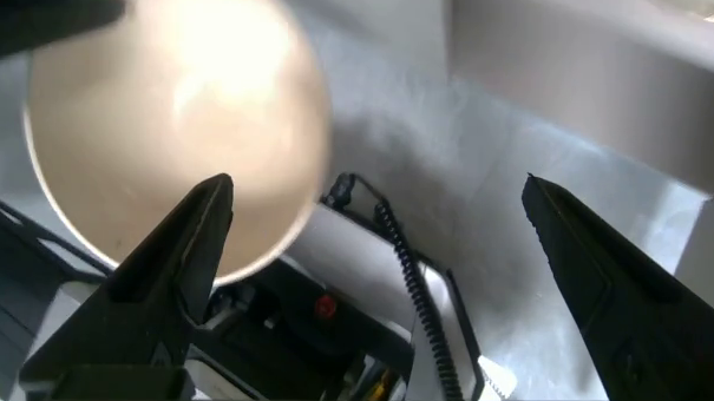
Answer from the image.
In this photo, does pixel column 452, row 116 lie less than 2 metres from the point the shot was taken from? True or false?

True.

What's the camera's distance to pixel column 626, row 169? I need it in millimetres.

Around 627 millimetres.

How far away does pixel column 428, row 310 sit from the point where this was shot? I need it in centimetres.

The depth is 47.7 centimetres.

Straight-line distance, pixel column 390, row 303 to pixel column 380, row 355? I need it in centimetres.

7.2 centimetres or so.

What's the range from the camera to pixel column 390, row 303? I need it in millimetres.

Roughly 534 millimetres from the viewpoint.

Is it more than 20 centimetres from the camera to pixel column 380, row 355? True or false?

True.

